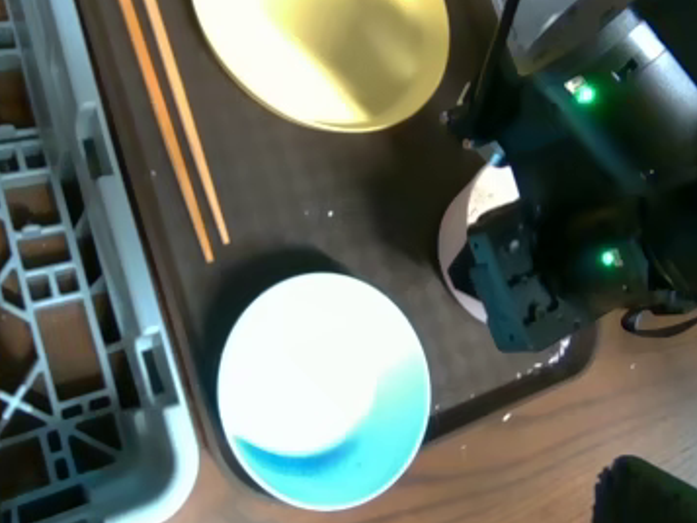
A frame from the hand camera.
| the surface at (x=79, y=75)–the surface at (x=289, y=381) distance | 19.8 centimeters |
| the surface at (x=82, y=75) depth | 24.8 centimeters |
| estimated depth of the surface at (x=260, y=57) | 39.5 centimeters |
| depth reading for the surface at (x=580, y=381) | 46.9 centimeters |
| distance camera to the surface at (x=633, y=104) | 20.5 centimeters |
